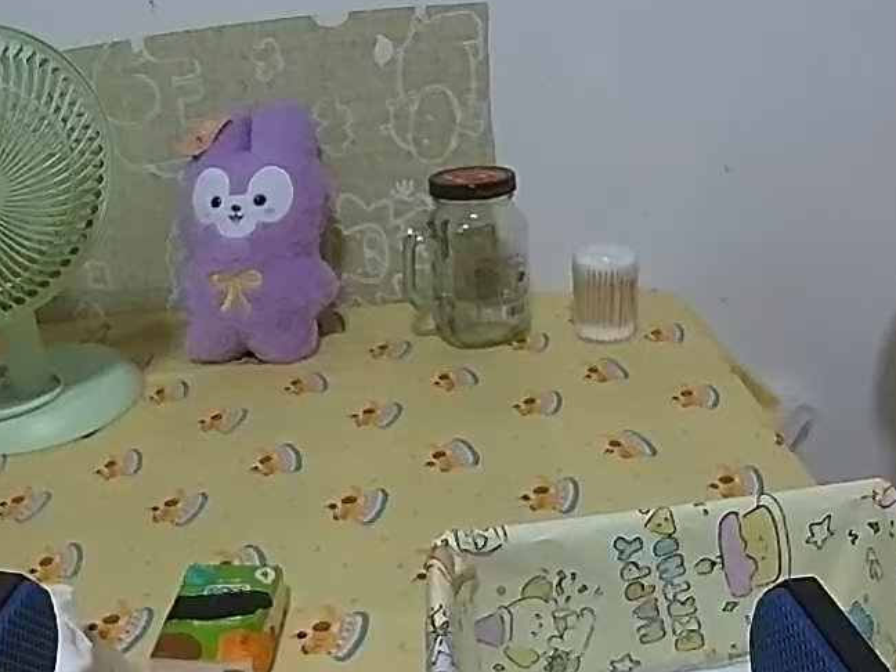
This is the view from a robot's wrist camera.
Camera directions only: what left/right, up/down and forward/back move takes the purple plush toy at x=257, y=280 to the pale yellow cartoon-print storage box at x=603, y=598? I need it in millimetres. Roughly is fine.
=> 199 right, then 154 down, then 372 back
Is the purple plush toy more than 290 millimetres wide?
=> Nope.
